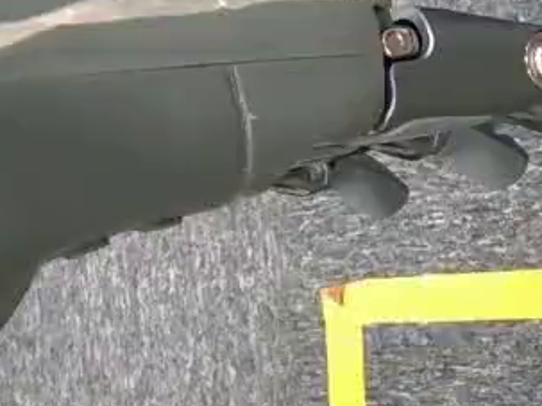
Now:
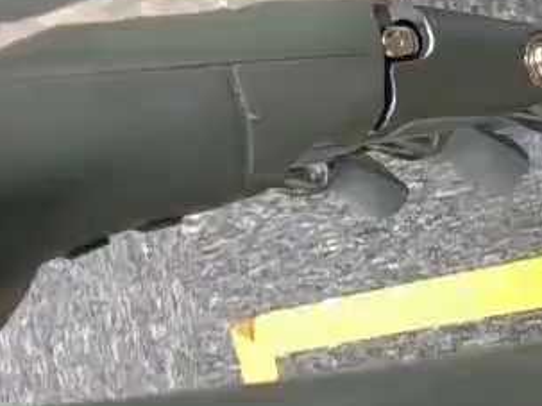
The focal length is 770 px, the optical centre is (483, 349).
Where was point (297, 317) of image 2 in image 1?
[391, 288]
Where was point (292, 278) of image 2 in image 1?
[391, 247]
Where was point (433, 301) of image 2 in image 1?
[534, 293]
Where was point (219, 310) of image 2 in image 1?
[310, 269]
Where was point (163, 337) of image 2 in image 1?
[250, 288]
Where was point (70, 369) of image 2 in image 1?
[153, 307]
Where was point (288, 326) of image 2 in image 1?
[380, 296]
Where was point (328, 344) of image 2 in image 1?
[419, 320]
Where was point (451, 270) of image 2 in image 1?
out of view
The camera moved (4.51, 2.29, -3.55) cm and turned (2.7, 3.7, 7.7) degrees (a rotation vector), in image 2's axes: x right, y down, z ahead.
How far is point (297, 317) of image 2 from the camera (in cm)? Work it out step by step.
Match in image 1: (391, 288)
Lens distortion: small
Corrected for the turn = (391, 288) rotated by (-2.7, -3.7, -7.7) degrees = (336, 340)
Shift in x = 336 - 297 = 39 px
Pixels from centre = 336 - 483 = -147 px
Depth = (focal length * move right - pixels from centre * move ahead) / shift = (770 * 4.51 - (-147) * (-3.55)) / 39 = (3472.7 - 521.85) / 39 = 2950.85 / 39 = 75.7 cm
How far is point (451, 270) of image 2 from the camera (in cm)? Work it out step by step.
Match in image 1: out of view, so can't triangulate
Estimated depth: about 69.2 cm
